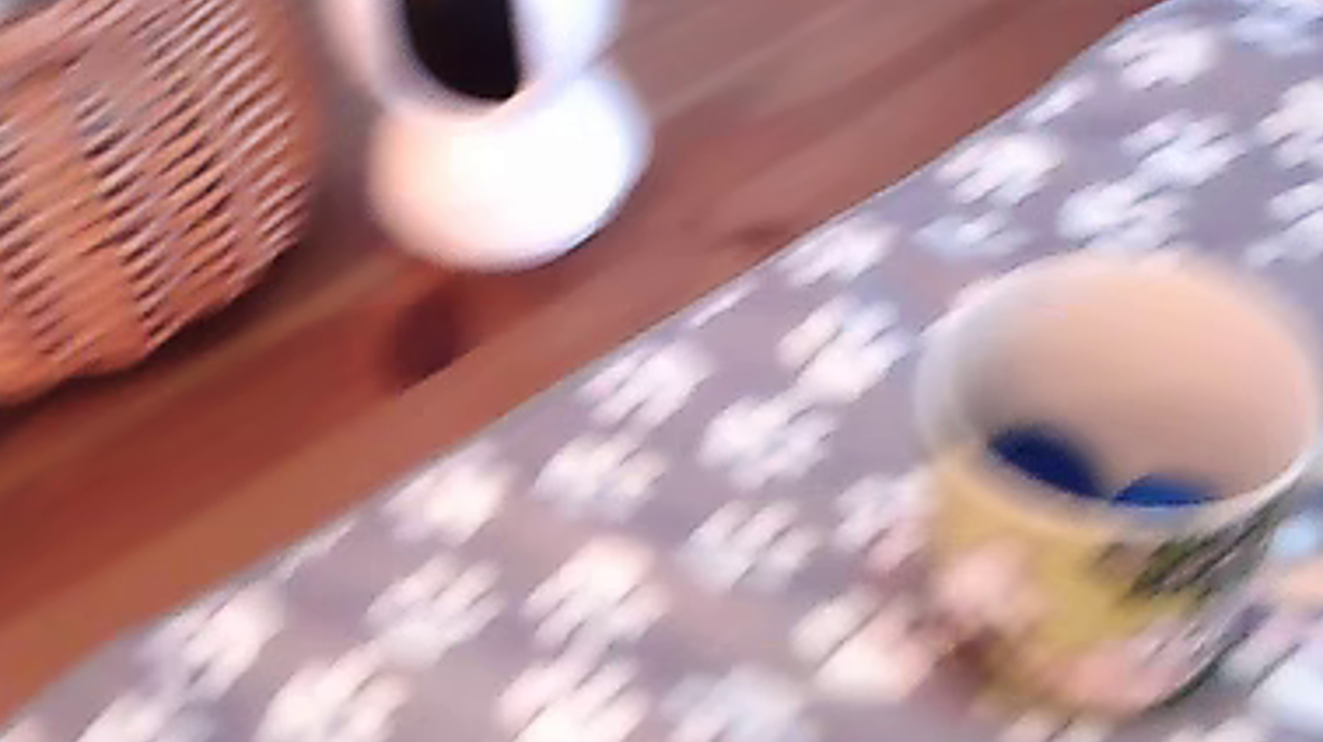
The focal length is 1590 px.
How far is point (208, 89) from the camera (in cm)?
41.2
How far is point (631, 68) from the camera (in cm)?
53.4
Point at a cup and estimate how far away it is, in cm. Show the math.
Pixel: (1167, 358)
Endpoints: (1043, 265), (1234, 635)
Size in pixels = sqrt((1234 - 1043)^2 + (635 - 265)^2) = 416 px
True size: about 8.9 cm
Distance = focal length * true size / size in pixels = 1590 * 8.9 / 416 = 34.0 cm
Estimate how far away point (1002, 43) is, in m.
0.523
